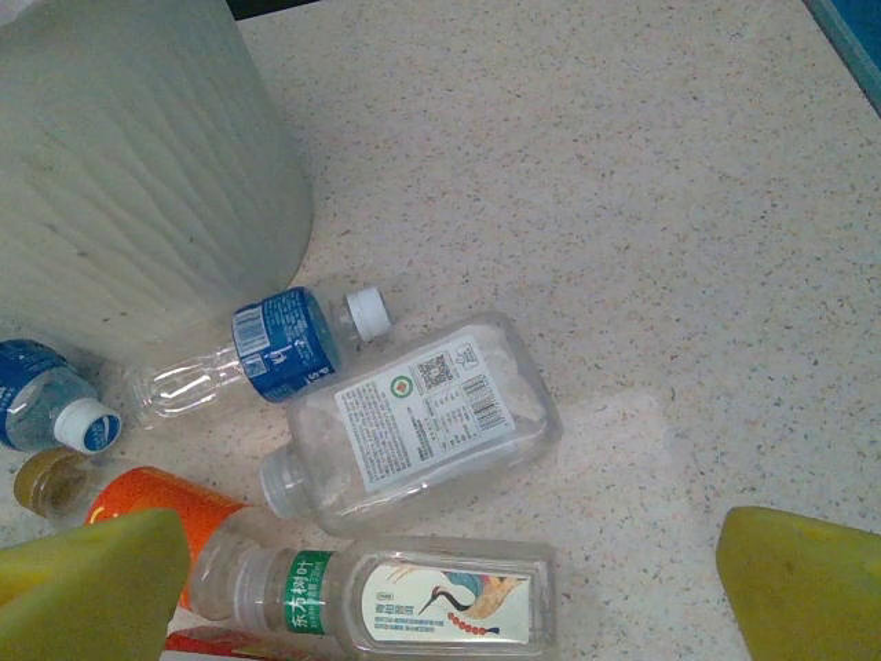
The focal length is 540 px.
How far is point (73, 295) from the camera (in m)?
0.279
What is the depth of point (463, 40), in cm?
47.4
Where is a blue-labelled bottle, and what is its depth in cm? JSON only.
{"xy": [292, 338], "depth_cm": 30.9}
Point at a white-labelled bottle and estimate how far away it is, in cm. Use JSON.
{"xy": [395, 598], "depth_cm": 24.7}
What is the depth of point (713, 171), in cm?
38.3
